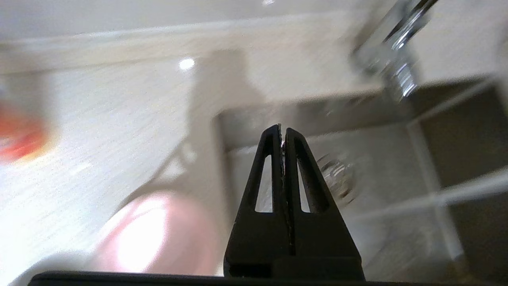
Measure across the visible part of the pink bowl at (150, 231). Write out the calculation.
Real size ≈ 13.2 cm
Opposite edges: (101, 230), (216, 234)
Size in the image = √((216 − 101)² + (234 − 230)²) = 115 px
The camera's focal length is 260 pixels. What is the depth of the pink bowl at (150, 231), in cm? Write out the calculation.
Distance = focal length × real size ÷ size in the image = 260 × 13.2 ÷ 115 = 29.8 cm
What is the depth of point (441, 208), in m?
0.593
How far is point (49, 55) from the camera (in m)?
0.343
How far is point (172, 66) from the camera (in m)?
0.366
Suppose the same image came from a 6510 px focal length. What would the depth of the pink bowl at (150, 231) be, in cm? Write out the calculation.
Distance = focal length × real size ÷ size in the image = 6510 × 13.2 ÷ 115 = 747.2 cm
